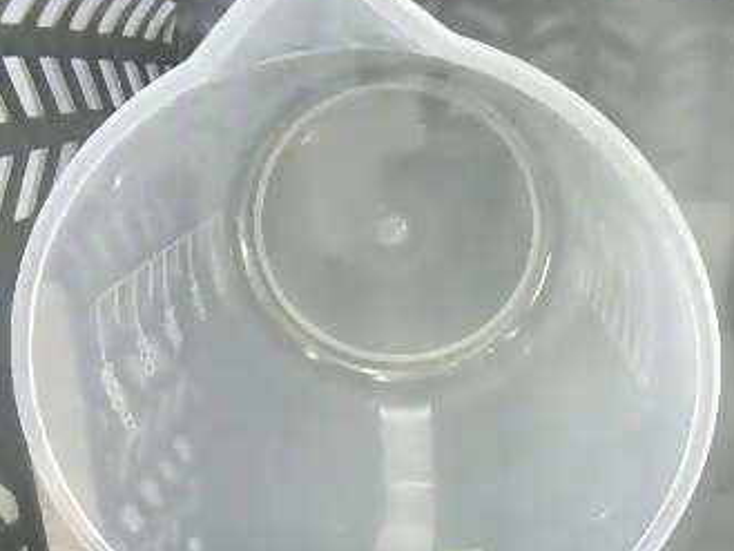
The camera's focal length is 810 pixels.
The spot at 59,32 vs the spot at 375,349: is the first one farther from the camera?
No

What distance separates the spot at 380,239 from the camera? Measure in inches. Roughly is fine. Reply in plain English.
8 in.

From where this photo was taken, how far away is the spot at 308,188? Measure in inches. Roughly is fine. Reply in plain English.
The camera is 8 in from the spot at 308,188.

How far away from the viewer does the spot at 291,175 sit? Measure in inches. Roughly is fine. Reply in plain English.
Depth: 8 in.

